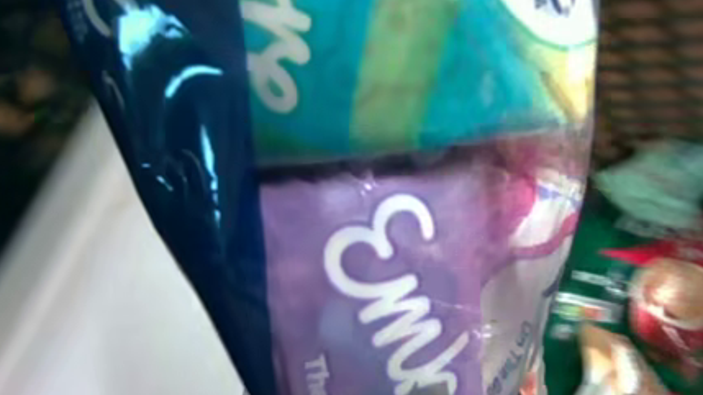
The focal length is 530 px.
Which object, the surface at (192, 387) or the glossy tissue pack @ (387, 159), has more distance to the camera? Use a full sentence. Out of the surface at (192, 387) and the glossy tissue pack @ (387, 159), the one further from the camera is the surface at (192, 387).
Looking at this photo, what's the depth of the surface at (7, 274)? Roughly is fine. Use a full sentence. From where the picture was taken, the surface at (7, 274) is about 37 cm away.
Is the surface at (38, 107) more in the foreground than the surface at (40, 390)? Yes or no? No.
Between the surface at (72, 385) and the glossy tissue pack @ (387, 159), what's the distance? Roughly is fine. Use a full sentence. Measured point to point, the surface at (72, 385) and the glossy tissue pack @ (387, 159) are 37 cm apart.
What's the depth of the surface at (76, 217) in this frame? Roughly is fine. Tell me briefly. The surface at (76, 217) is at a depth of 38 cm.
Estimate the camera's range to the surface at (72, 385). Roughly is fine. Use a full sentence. The z-distance from the camera to the surface at (72, 385) is 36 cm.
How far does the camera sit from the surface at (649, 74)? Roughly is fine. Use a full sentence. The distance from the camera to the surface at (649, 74) is 38 cm.
